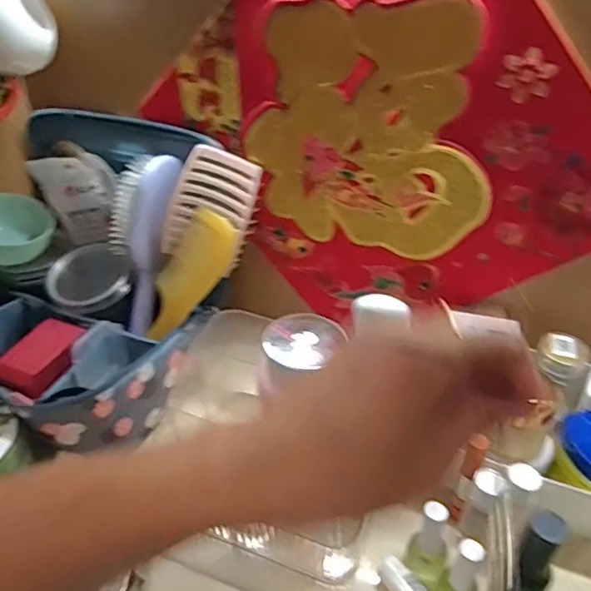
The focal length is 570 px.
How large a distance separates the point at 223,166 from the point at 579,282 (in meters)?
0.318

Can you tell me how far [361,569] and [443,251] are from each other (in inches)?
10.57

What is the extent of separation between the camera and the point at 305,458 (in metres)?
0.184

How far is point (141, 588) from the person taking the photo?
431 millimetres

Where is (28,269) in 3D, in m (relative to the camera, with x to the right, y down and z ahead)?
(-0.274, -0.027, 0.587)

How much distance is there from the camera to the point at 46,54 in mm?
504

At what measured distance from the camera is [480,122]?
427 millimetres

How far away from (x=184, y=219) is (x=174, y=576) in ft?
0.985

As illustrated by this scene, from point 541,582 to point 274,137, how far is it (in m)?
0.389

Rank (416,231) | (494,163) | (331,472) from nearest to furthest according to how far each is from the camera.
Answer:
(331,472) → (494,163) → (416,231)

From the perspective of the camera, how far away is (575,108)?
15.61 inches

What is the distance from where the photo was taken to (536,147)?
424 millimetres

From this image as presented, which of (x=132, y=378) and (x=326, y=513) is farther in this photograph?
(x=132, y=378)

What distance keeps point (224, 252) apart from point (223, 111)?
0.417 ft

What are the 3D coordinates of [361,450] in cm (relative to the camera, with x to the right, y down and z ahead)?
(2.1, 5.0, 18.3)

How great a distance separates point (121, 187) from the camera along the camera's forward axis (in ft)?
1.756

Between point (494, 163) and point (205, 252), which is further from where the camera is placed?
point (205, 252)

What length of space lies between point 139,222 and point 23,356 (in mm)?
157

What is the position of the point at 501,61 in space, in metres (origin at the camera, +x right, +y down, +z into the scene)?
(0.143, -0.163, 0.398)

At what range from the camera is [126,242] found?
1.769 ft

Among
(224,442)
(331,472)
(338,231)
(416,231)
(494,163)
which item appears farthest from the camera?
(338,231)

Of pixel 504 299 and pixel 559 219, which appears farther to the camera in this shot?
pixel 504 299

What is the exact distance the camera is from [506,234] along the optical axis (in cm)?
47.7
